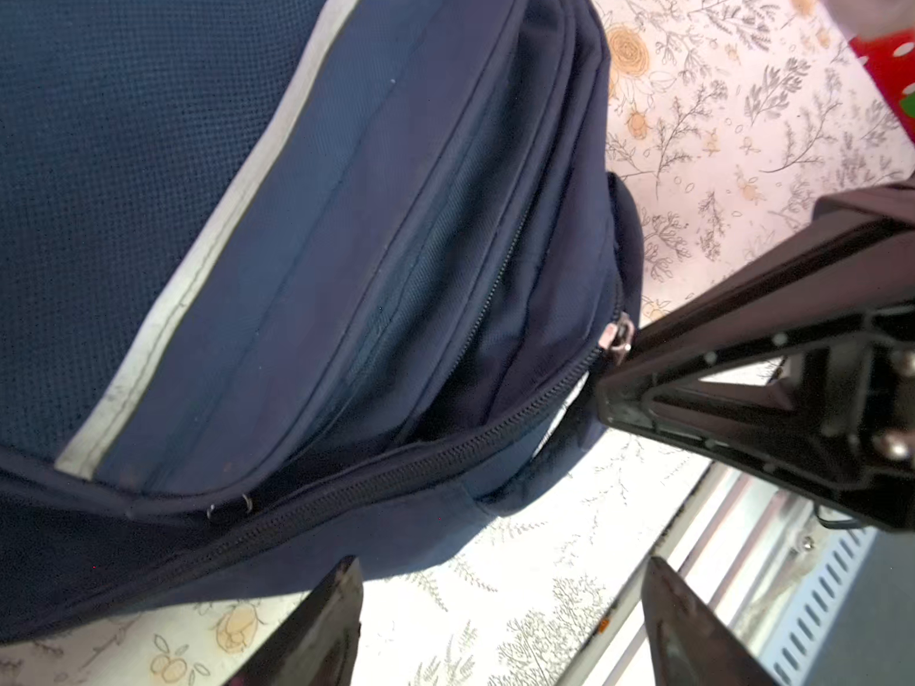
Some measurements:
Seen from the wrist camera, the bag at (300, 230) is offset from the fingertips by 6.4 cm left.
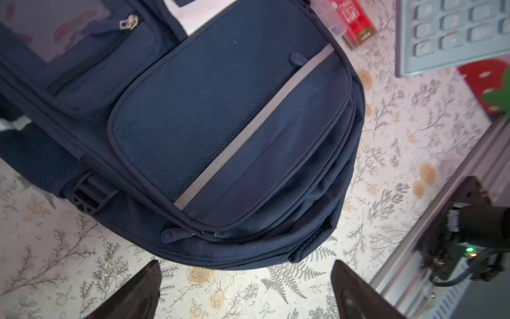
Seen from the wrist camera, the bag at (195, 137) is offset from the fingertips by 4.9 cm left.
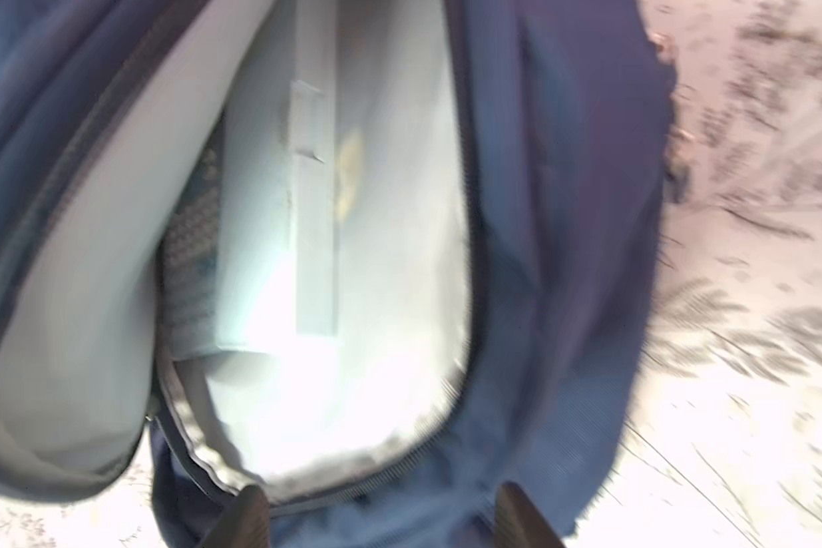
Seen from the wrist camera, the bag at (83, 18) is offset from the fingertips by 6.1 cm left.
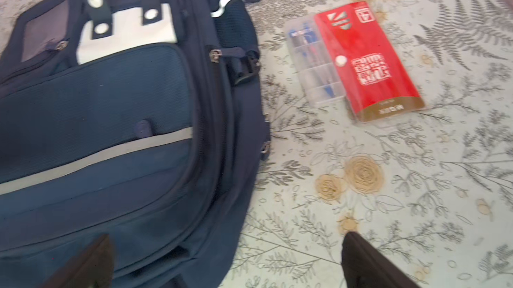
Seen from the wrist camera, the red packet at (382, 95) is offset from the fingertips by 18.7 cm right.
